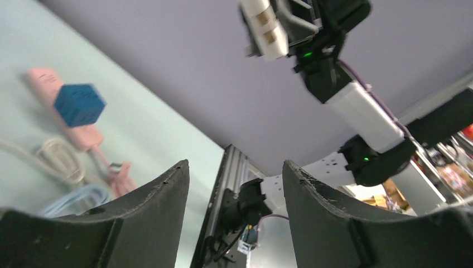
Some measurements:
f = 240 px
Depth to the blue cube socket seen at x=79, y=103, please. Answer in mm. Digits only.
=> 439
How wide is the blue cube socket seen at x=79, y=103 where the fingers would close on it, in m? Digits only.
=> 0.078
